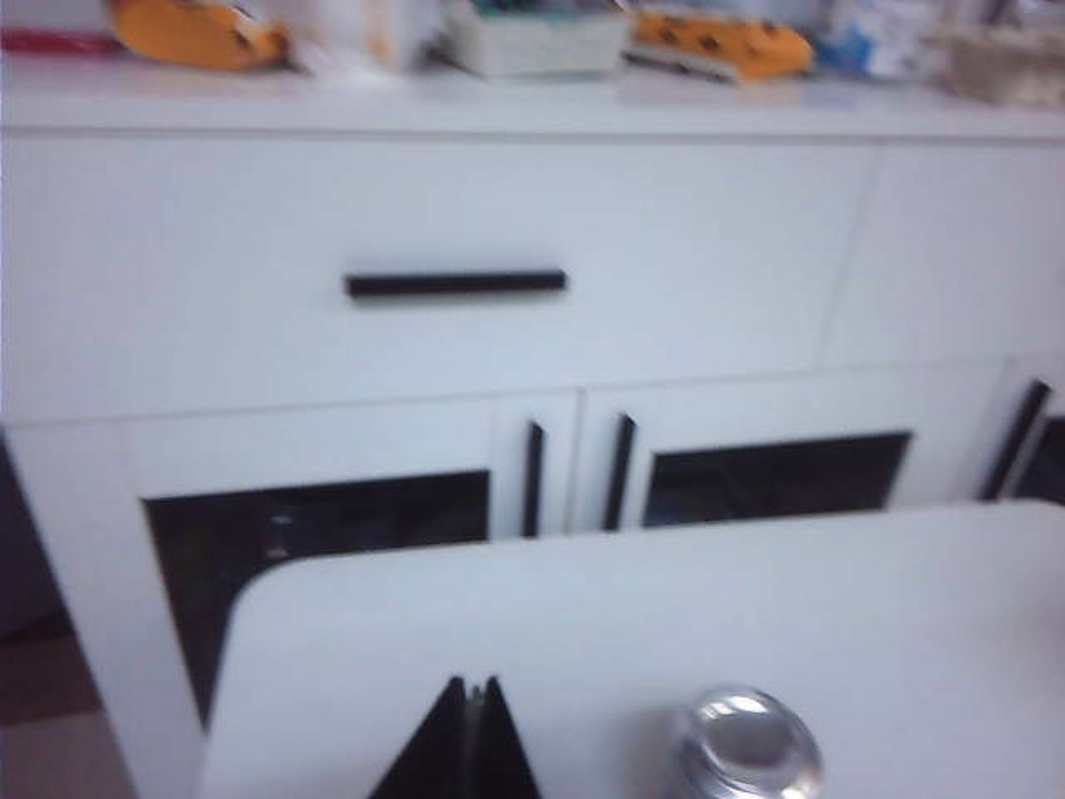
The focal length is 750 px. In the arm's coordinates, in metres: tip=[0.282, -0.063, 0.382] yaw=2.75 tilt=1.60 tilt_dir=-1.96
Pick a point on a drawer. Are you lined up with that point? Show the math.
Drawer: at (250, 265)
Where the gripper would land, going straight down: below the picture
Error right in the picture ≈ -0.181 m
Error up in the picture ≈ 0.399 m
Picture right, in the arm's axes = (cos(yaw), sin(yaw)) = (cos(2.75), sin(2.75)) = (-0.924, 0.382)
Picture up, in the arm's axes = (-sin(yaw), cos(yaw)) = (-0.382, -0.924)
Move = error right * picture right + error up * picture up = -0.181 * (-0.924, 0.382) + 0.399 * (-0.382, -0.924) = (0.015, -0.438) m
Target = tip + move = (0.282, -0.063) + (0.015, -0.438) = (0.297, -0.501) m
Distance to move = sqrt(0.015^2 + (-0.438)^2) = 0.438 m
Lined up (within 0.02 m)? 0.438 >= 0.02, so no
